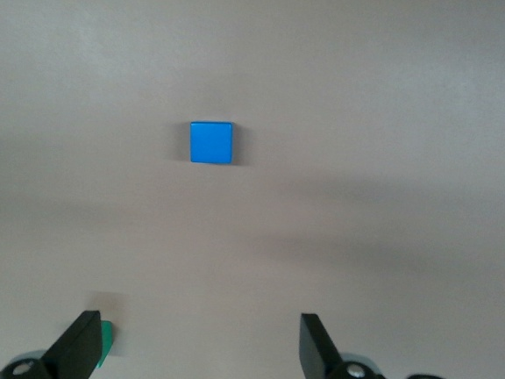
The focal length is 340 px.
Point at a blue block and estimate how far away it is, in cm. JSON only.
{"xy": [211, 137], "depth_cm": 40.9}
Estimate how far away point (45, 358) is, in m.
0.12
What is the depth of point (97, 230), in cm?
50.1
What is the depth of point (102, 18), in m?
0.42
